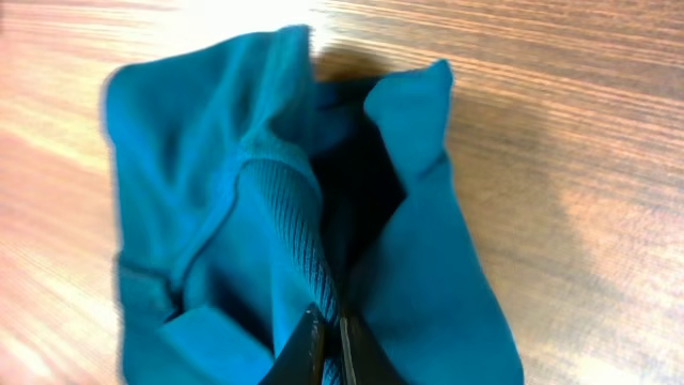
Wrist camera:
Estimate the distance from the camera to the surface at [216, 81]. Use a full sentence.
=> Looking through the camera, the surface at [216, 81] is about 7.4 inches away.
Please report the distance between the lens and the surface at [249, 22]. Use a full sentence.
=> The camera depth at the surface at [249, 22] is 9.4 inches.
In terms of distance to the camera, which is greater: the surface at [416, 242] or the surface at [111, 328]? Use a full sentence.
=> Between the surface at [416, 242] and the surface at [111, 328], the object deeper in the scene is the surface at [111, 328].
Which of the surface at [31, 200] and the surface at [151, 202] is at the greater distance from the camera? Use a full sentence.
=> Measured from the camera, the farther of the surface at [31, 200] and the surface at [151, 202] is the surface at [31, 200].
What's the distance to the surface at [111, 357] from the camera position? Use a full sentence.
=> The camera sees the surface at [111, 357] at a depth of 13.7 inches.
